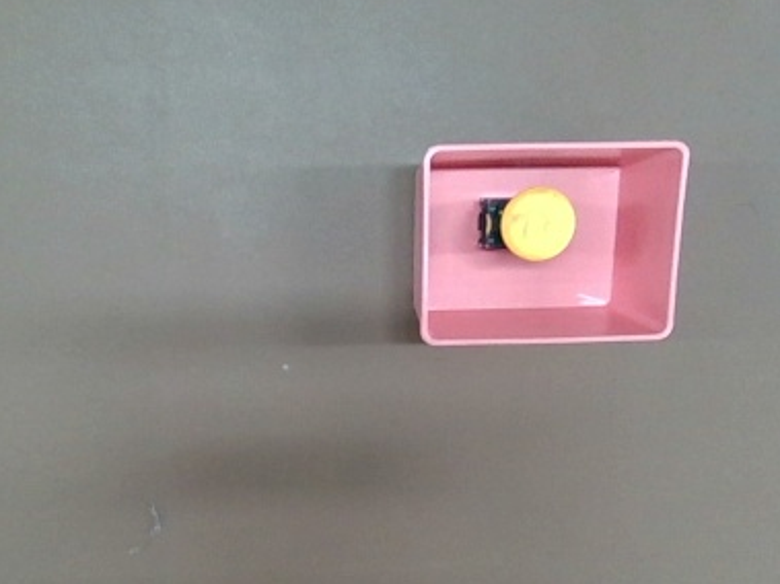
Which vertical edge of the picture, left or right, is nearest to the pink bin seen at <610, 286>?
Right.
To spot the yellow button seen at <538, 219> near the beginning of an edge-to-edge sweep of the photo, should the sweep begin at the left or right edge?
Right.
